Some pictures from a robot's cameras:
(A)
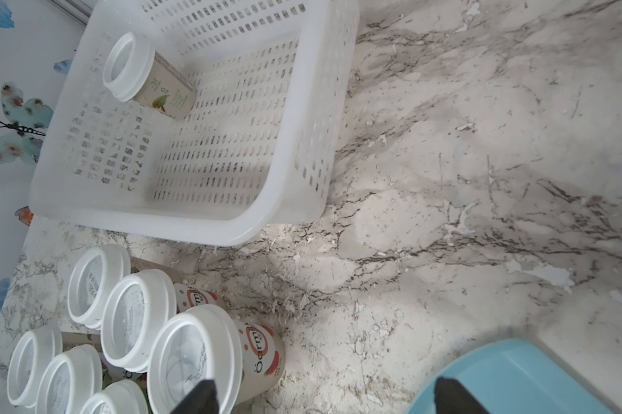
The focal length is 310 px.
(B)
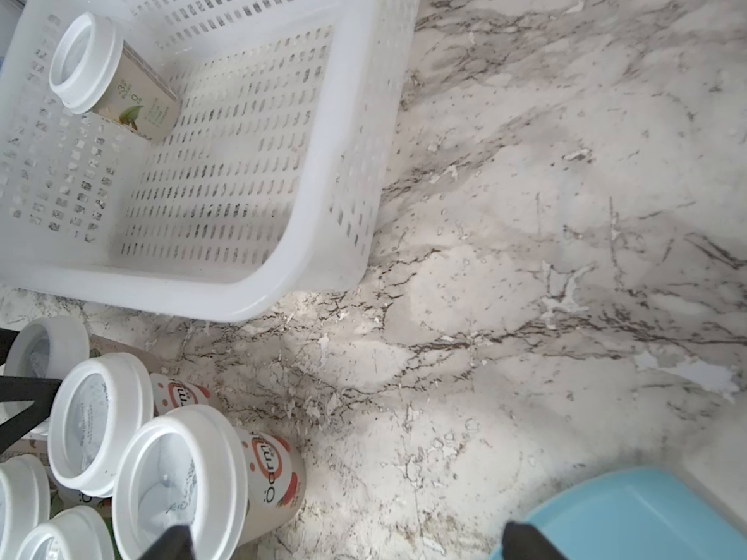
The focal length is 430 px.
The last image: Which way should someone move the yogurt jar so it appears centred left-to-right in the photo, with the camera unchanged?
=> Right.
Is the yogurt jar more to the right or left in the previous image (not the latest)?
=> Left.
